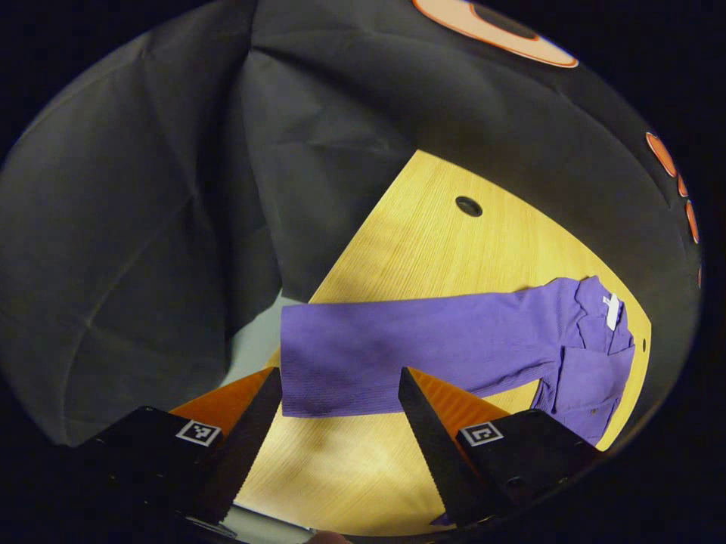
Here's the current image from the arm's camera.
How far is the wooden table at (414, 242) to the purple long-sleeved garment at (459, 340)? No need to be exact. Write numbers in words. fifteen centimetres
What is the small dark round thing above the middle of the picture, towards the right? It is a round hole with a dark rim in the wooden surface.
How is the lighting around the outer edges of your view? Very dark, almost black in the corners.
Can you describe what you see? A purple garment with a long sleeve stretched out lies on a light wooden table surrounded by dark fabric, with two black and orange gripper fingers in front.
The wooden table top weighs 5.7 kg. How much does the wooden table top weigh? The wooden table top weighs 5.7 kg.
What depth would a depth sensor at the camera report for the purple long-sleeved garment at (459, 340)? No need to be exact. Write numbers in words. twenty-four centimetres
